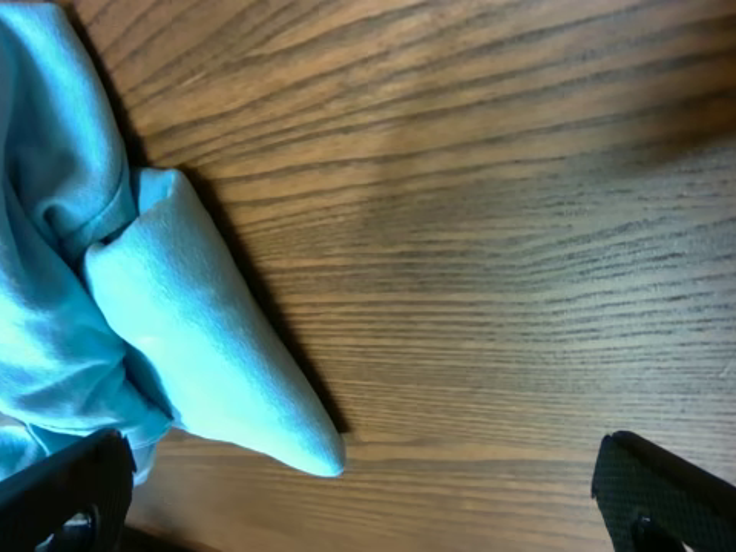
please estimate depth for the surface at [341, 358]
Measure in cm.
20.8 cm
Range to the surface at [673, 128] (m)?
0.110 m
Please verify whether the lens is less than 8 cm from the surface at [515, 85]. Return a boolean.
false
